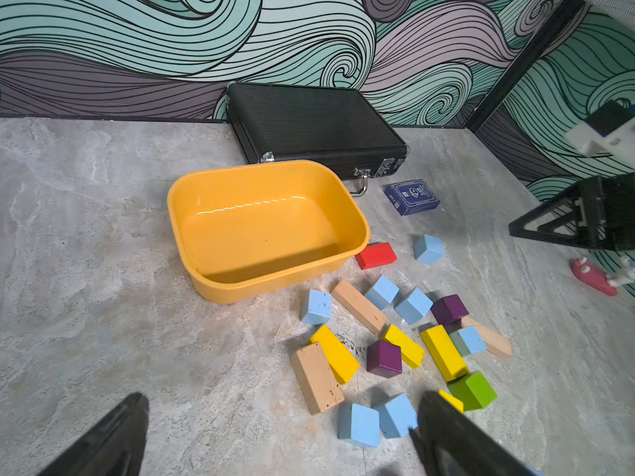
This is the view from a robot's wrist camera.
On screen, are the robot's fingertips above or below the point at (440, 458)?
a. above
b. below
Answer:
a
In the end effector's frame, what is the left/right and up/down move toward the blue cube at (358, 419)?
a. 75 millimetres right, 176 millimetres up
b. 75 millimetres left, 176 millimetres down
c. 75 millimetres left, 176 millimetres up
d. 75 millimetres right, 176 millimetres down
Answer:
d
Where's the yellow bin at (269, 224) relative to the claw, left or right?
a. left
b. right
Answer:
a
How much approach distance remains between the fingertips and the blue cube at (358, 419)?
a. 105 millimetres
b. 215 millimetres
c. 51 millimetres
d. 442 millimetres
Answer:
a
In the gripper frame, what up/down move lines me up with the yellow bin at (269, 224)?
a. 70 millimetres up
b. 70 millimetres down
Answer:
b
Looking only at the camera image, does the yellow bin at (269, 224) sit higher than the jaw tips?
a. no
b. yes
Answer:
b
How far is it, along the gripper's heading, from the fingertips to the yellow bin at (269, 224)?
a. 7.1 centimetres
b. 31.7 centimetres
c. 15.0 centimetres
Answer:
b
